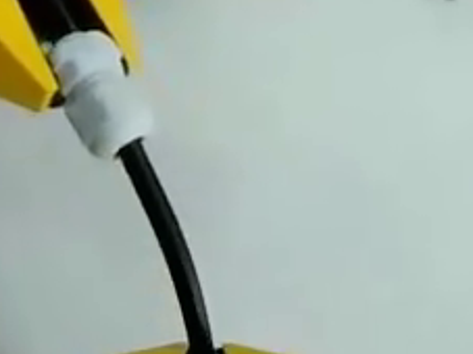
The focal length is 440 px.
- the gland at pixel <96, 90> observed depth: 4 inches
